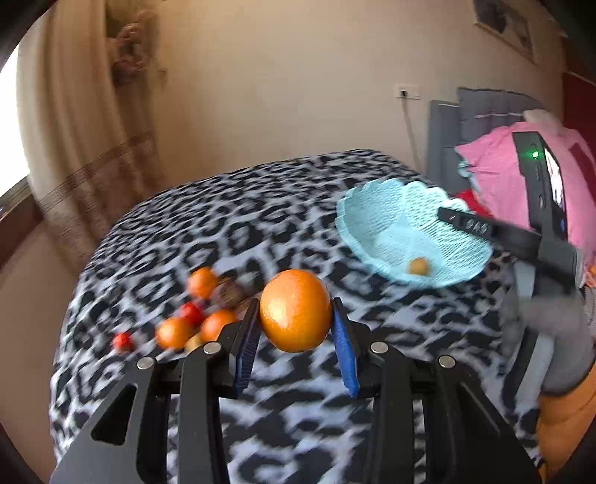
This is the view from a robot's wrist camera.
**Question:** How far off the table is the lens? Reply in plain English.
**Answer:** It's 21.6 cm up.

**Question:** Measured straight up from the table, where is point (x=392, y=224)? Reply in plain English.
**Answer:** Its height is 0.0 cm.

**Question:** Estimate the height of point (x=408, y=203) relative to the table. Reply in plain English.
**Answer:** Its height is 2.4 cm.

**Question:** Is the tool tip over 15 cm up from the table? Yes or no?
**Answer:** no

